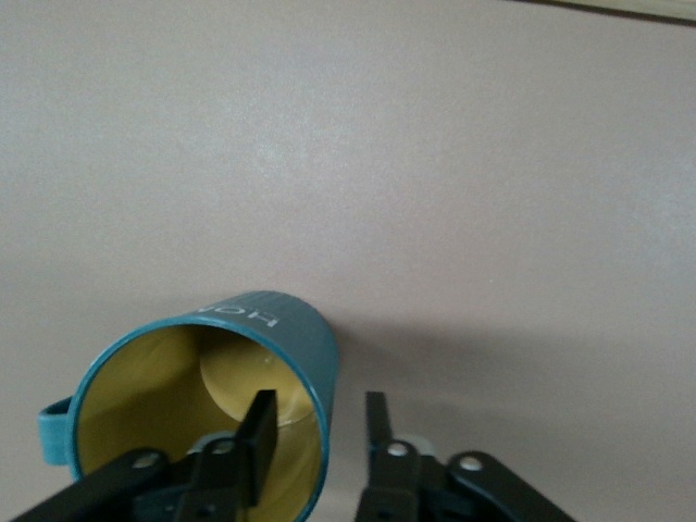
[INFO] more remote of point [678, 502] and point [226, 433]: Point [678, 502]
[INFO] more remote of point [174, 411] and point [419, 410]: Point [419, 410]
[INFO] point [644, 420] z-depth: 0.218 m
